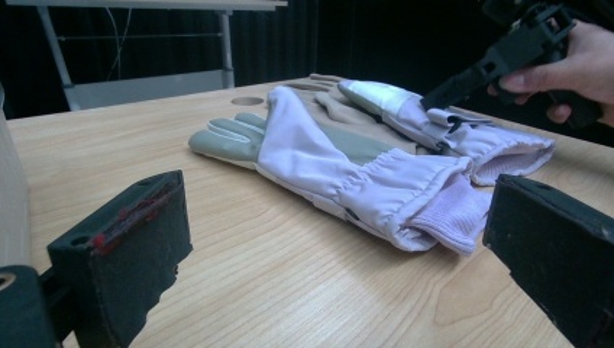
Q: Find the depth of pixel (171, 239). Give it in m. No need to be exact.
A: 0.08m.
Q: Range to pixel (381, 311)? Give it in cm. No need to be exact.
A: 16cm.
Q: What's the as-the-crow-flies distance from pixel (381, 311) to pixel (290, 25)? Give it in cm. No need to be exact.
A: 198cm.
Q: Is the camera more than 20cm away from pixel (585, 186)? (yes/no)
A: Yes.
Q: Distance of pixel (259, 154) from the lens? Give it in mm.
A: 260mm.
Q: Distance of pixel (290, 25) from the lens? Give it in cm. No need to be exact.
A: 189cm.
